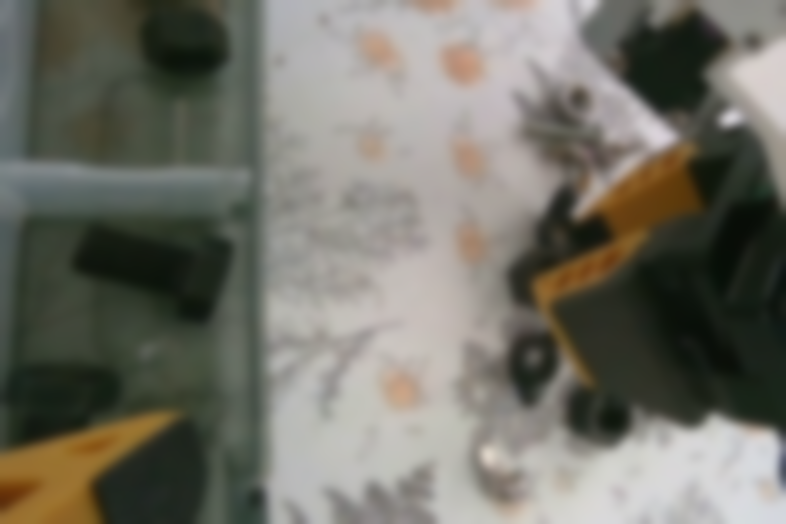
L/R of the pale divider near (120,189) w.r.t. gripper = left
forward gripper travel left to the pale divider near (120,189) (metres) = 0.076
